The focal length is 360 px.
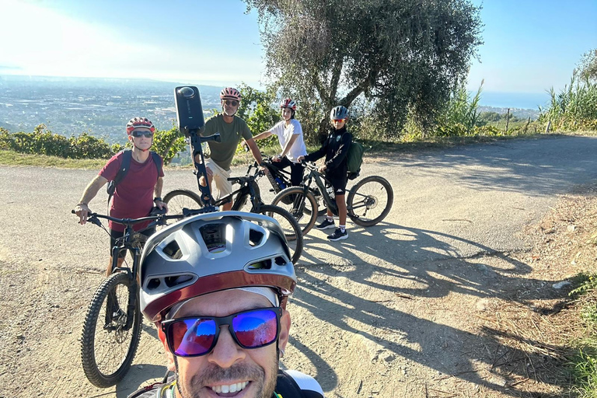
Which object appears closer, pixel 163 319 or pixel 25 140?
pixel 163 319

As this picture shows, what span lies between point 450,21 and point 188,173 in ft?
30.7

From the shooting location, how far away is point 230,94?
5.05 m

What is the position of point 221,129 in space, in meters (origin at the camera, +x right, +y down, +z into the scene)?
(-1.12, -1.01, 5.19)

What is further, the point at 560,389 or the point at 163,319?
the point at 560,389

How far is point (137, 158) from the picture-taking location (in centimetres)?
363

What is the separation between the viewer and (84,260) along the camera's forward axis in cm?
486

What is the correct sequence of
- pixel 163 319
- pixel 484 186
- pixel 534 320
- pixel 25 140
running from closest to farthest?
pixel 163 319, pixel 534 320, pixel 484 186, pixel 25 140

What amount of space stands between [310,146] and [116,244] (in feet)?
31.3

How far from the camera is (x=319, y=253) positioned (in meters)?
5.20

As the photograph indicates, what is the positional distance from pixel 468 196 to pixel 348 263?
399 centimetres

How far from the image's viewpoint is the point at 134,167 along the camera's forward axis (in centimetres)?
357

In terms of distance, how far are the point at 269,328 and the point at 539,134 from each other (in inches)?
689

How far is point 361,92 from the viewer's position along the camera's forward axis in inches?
492

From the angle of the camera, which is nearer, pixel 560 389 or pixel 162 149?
pixel 560 389

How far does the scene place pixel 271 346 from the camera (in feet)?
4.25

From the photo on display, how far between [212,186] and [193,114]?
3873 millimetres

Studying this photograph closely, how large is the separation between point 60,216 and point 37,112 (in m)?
34.2

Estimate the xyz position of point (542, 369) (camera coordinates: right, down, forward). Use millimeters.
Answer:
(2105, 1474, 3084)

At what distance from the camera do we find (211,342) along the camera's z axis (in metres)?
1.21

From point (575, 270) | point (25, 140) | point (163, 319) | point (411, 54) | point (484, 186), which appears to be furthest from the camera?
point (25, 140)

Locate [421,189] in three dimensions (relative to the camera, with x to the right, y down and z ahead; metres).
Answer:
(2.75, -0.22, 7.97)

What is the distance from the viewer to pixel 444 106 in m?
12.3
